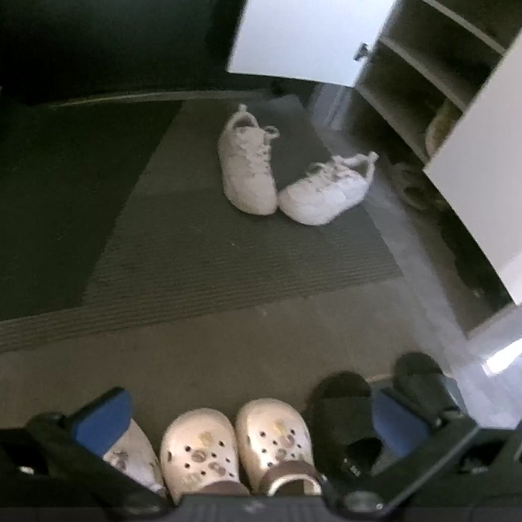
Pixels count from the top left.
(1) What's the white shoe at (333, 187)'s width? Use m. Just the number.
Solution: 0.127
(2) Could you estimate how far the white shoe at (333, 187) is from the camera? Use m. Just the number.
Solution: 0.799
